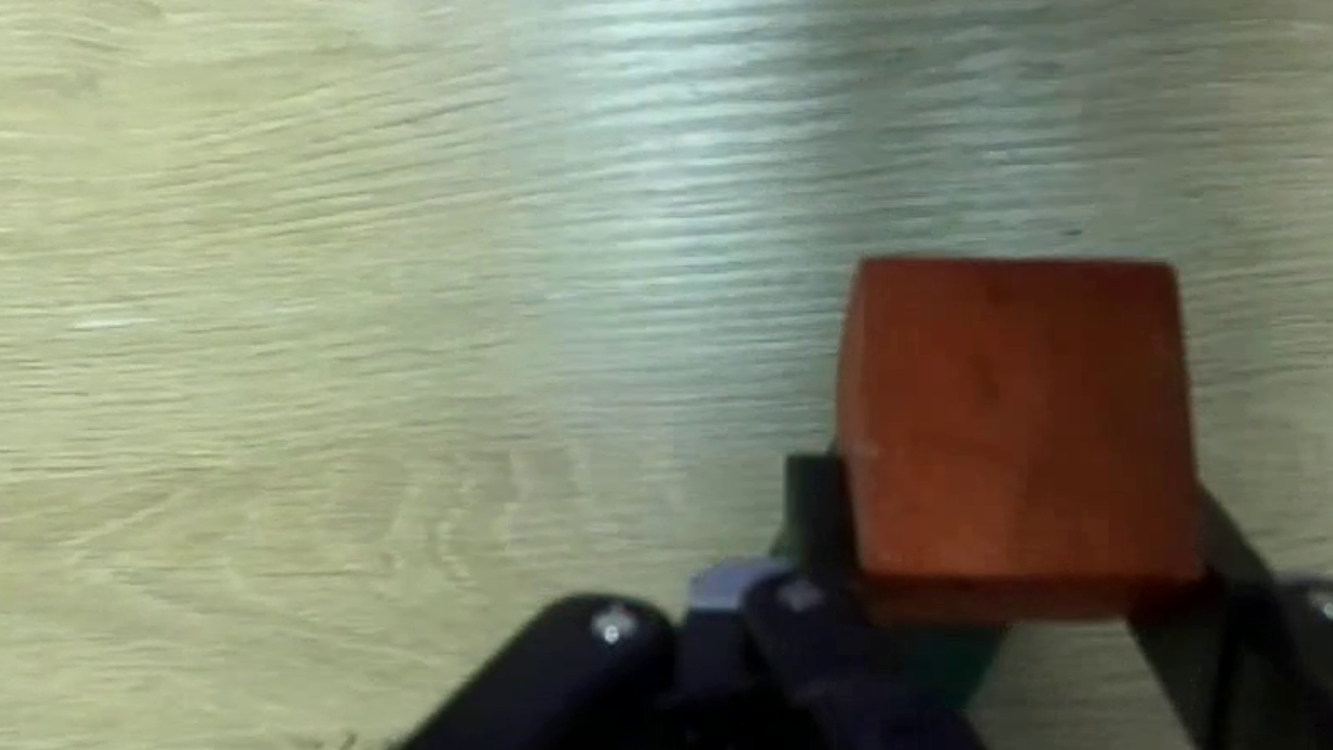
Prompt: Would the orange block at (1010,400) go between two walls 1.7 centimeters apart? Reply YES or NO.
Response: NO

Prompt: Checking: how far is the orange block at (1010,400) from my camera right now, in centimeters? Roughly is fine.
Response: It's roughly 15 centimeters from the lens.

